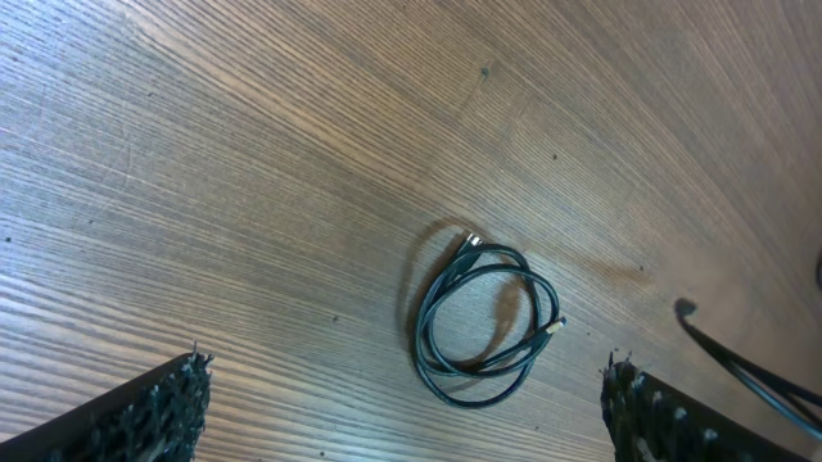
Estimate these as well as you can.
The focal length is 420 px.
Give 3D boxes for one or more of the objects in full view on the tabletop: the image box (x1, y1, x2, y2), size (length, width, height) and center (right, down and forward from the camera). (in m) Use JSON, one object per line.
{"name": "coiled black cable", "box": [412, 235, 566, 408], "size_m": [0.126, 0.122, 0.018], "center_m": [0.056, 0.076, 0.309]}

